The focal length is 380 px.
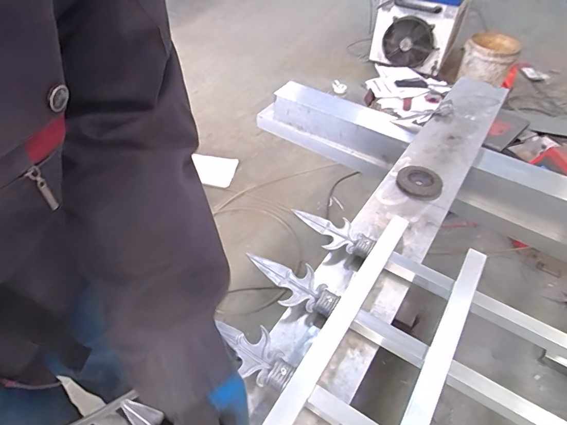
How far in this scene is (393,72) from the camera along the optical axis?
1874 mm

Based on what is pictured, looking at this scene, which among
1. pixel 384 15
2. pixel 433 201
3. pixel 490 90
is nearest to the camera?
pixel 433 201

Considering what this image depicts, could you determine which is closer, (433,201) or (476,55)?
(433,201)

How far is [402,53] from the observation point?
208.5cm

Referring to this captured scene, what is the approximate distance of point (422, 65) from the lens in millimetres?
2054

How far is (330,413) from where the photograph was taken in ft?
1.570

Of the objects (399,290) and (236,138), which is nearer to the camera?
(399,290)

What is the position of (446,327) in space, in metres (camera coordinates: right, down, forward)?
(0.238, 0.168, 0.558)

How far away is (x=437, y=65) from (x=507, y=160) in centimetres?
128.8

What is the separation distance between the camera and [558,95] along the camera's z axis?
2013 mm

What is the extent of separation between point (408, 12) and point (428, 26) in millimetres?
123

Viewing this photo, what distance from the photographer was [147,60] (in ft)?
0.992

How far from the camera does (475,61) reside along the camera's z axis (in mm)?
1807

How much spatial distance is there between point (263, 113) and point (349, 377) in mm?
873

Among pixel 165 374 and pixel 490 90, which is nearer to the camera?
pixel 165 374

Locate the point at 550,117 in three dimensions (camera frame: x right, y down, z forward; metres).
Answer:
(1.360, -0.487, 1.947)

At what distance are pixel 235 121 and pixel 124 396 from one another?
1.746m

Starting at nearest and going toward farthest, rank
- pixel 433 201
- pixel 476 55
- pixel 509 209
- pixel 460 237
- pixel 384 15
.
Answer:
pixel 433 201
pixel 509 209
pixel 460 237
pixel 476 55
pixel 384 15

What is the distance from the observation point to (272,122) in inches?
47.37

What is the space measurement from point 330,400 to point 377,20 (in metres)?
2.097

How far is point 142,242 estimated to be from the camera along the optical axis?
31.5 cm

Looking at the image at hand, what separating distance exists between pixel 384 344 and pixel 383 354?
2.415ft

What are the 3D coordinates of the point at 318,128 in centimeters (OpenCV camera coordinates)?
(10.1, -24.3, 111.0)
